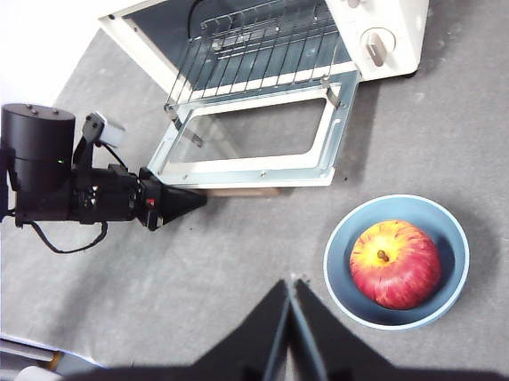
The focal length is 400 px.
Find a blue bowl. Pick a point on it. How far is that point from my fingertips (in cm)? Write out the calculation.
Where the fingertips would meet: pixel (291, 289), depth: about 13.4 cm
Blue bowl: pixel (397, 208), depth: about 37.0 cm
Forward = object depth - fingertip depth = 37.0 - 13.4 = 23.6 cm
Right of the fingertips: about 9.7 cm
Down from the fingertips: about -2.9 cm
Distance = sqrt(forward^2 + right^2 + down^2) = sqrt(23.6^2 + 9.7^2 + (-2.9)^2) = 25.7 cm
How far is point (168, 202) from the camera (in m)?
0.501
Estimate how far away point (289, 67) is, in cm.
51.8
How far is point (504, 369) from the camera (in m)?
0.314
